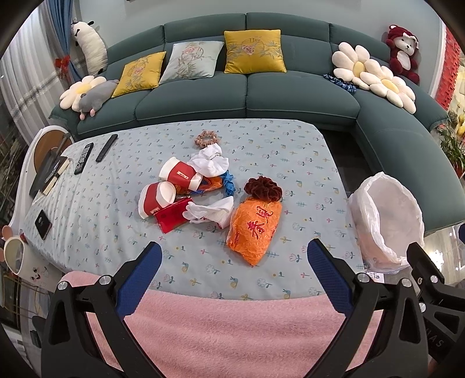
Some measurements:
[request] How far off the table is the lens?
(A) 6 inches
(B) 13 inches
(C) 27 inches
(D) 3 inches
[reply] (B)
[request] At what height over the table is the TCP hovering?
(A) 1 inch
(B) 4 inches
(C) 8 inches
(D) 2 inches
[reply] (C)
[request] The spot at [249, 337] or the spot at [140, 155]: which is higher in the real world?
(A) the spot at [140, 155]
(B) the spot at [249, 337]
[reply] (B)
